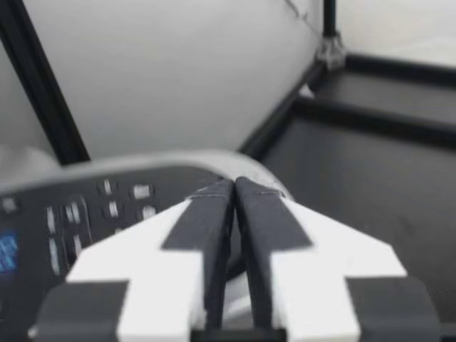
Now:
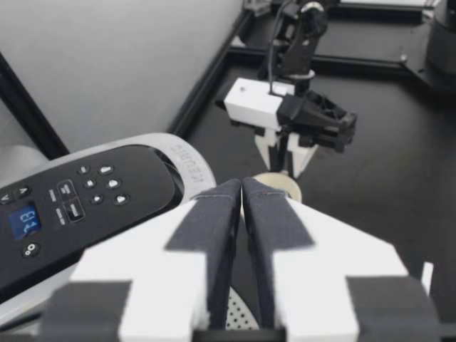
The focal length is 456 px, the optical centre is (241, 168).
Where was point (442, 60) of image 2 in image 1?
out of view
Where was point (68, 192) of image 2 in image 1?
[76, 218]
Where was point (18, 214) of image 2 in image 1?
out of view
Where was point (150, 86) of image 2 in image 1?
[204, 120]
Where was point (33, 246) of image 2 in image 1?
out of view
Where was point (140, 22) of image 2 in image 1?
[207, 45]
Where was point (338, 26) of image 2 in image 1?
[423, 90]
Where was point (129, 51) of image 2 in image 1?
[188, 74]
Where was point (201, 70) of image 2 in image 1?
[262, 116]
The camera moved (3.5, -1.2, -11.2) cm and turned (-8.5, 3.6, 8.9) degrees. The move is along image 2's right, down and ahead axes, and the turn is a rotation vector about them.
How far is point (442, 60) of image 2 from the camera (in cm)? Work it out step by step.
Same point in image 1: out of view, so can't triangulate
Estimated depth ≈ 65.0 cm
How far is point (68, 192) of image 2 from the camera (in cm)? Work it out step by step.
Same point in image 1: (76, 218)
Lens distortion: small
With the camera's turn undone = (76, 218) rotated by (8.5, -3.6, -8.9) degrees = (49, 178)
Shift in x = 49 − 68 = -19 px
Pixels from centre = 49 − 241 = -192 px
Depth = (focal length × move right − pixels from centre × move ahead) / shift = (456 × 3.5 − (-192) × (-11.2)) / (-19) = (1596 − 2150.4) / (-19) = -554.4 / (-19) = 29.2 cm
